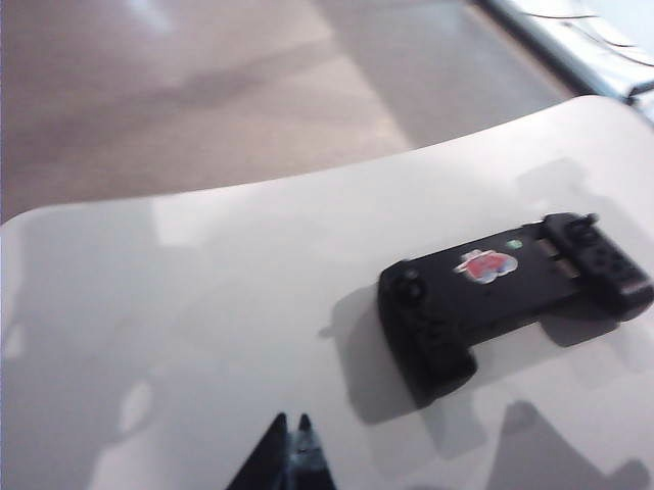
Operator: I want to know how far the cartoon sticker is from the camera. I need it in centimetres. A rough figure will do.
Robot: The z-distance from the camera to the cartoon sticker is 39 cm.
Operator: Could you tell me how long the cartoon sticker is in the real world (centimetres)? A rough figure will do.
Robot: Based on the photo, the length of the cartoon sticker is estimated at 5 cm.
